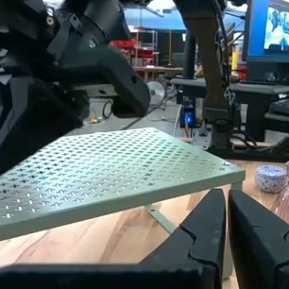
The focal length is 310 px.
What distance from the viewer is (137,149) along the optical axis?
0.346 meters

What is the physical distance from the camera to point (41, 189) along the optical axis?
266 mm

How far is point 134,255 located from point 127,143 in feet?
0.476

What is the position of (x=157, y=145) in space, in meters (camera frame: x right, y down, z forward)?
(0.016, 0.002, 0.359)

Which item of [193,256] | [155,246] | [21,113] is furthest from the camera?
[155,246]

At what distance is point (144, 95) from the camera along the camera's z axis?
254mm

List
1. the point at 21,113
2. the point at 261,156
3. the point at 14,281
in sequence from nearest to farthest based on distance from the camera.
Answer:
the point at 14,281 < the point at 21,113 < the point at 261,156

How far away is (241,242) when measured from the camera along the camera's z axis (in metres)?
0.082

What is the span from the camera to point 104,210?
0.802ft

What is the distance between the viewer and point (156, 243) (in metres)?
0.412

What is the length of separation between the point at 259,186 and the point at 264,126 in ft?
1.424

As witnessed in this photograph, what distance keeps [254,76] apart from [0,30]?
3.133 ft

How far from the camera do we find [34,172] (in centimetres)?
30.0

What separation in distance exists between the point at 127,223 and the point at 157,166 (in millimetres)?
189

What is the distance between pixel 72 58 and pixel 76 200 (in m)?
0.109

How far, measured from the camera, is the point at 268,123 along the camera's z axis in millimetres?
941

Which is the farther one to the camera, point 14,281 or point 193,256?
point 193,256

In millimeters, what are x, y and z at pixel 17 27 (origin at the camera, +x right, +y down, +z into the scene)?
(-86, -82, 231)

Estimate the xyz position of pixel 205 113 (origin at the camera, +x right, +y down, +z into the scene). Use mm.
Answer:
(154, -80, 758)

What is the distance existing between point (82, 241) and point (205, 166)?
0.221 meters

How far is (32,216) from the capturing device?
8.95 inches

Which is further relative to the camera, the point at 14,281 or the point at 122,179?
the point at 122,179

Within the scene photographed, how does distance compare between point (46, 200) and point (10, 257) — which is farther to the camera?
point (10, 257)
